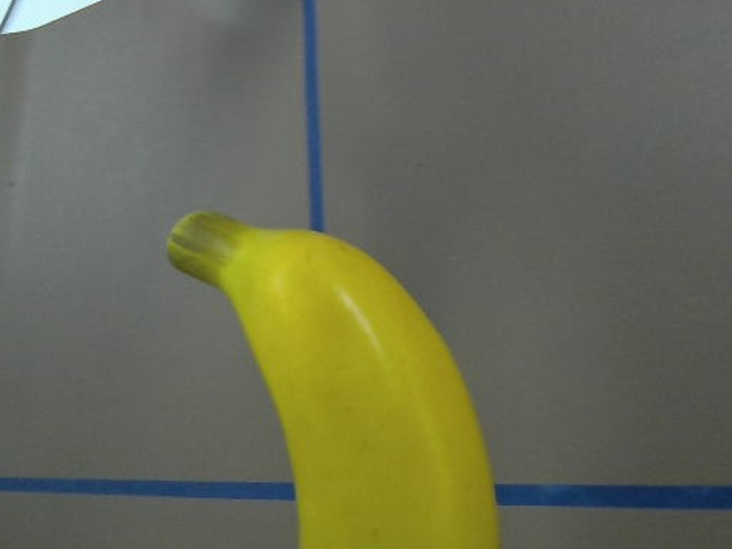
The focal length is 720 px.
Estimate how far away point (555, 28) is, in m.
0.415
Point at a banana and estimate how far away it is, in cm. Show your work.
Pixel: (362, 377)
Edge pixels: (282, 424), (452, 356)
Span in the image = √((452 - 282)² + (424 - 356)²) = 183 px
Physical span ≈ 3.7 cm
Distance from the camera = focal length · physical span / span in the image = 720 · 3.7 / 183 = 14.6 cm
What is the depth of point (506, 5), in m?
0.436
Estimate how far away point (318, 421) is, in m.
0.141
